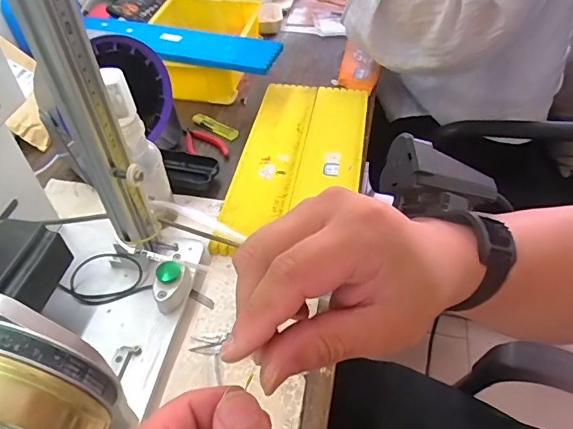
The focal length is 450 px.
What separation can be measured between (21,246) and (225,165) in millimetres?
303

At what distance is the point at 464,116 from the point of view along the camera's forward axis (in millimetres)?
839

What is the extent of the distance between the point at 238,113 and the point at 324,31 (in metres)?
0.295

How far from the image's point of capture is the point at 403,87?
860 mm

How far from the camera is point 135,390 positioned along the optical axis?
0.389 meters

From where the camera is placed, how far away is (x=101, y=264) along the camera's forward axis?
18.97 inches

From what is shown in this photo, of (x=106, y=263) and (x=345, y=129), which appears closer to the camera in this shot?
(x=106, y=263)

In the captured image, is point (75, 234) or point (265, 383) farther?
point (75, 234)

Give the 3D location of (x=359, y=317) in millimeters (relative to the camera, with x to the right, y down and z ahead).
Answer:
(33, 47, 203)

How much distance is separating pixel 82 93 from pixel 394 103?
2.189 feet

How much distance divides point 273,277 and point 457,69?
582 millimetres

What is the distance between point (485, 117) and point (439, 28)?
0.956ft

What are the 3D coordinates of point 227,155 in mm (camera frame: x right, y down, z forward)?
(-83, -83, 626)

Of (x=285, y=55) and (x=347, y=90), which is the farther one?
(x=285, y=55)

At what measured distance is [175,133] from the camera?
639mm

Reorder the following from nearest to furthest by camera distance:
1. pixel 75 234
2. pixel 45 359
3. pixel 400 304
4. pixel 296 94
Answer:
pixel 400 304
pixel 45 359
pixel 75 234
pixel 296 94

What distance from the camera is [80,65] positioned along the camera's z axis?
32.5 cm

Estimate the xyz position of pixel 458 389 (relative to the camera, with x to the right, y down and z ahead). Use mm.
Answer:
(207, 210, 536)

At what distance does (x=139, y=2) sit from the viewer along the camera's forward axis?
2.845 feet

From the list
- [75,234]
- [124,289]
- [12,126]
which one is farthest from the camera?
[12,126]

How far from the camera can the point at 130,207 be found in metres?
0.429

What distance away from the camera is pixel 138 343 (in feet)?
1.385

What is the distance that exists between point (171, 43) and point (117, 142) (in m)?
0.356
